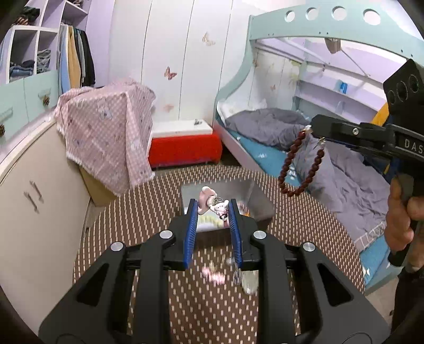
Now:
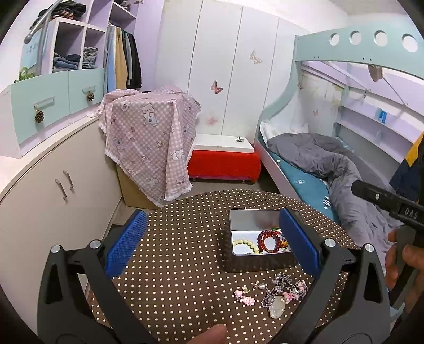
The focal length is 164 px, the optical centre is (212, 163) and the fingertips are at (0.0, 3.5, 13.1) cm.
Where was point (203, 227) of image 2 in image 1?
[161, 212]
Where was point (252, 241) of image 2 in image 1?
[214, 216]
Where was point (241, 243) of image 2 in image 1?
[203, 220]
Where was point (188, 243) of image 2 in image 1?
[149, 230]
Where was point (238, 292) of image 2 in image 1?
[206, 270]
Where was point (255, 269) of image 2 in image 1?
[220, 244]
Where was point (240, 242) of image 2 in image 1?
[202, 219]
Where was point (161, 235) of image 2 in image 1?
[122, 226]
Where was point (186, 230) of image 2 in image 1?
[145, 217]
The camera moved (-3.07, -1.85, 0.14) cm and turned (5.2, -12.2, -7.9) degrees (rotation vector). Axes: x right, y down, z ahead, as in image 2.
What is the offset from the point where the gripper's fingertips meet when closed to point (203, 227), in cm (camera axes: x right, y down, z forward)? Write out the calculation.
Match in image 1: (161, 212)
Lens distortion: too large to triangulate
Estimated depth ≈ 30.9 cm
Right of the camera ≈ -1.9 cm
Down from the camera ≈ 12.8 cm
Offset = (right, down, depth) - fingertips = (-1.9, 12.8, 30.9) - (0.0, 3.5, 13.1) = (-1.9, 9.3, 17.8) cm
Would closing now pinch that exact spot? no
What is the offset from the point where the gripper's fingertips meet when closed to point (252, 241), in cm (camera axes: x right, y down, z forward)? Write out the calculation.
Match in image 1: (214, 216)
Lens distortion: too large to triangulate
Estimated depth ≈ 28.3 cm
Right of the camera ≈ 7.6 cm
Down from the camera ≈ 14.8 cm
Offset = (right, down, depth) - fingertips = (7.6, 14.8, 28.3) - (0.0, 3.5, 13.1) = (7.6, 11.3, 15.2) cm
Would closing now pinch that exact spot? no
